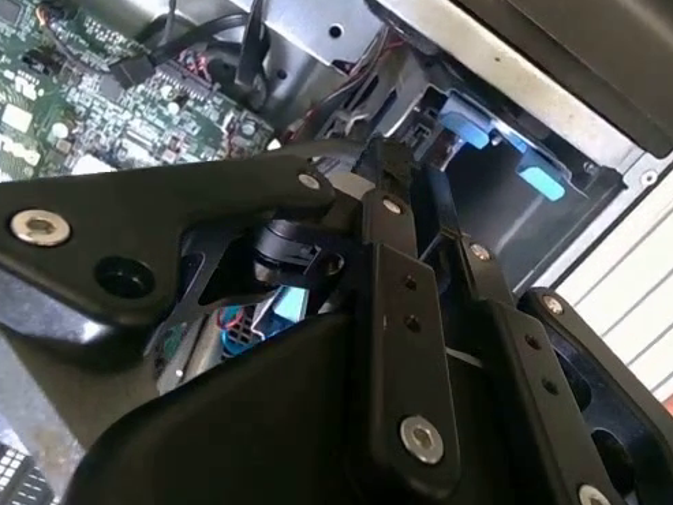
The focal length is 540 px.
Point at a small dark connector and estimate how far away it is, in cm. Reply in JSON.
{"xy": [130, 71], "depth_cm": 26.5}
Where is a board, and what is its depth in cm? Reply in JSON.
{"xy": [30, 115], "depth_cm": 29.5}
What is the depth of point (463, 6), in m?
0.141
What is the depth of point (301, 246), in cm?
10.6
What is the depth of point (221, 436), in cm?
6.1
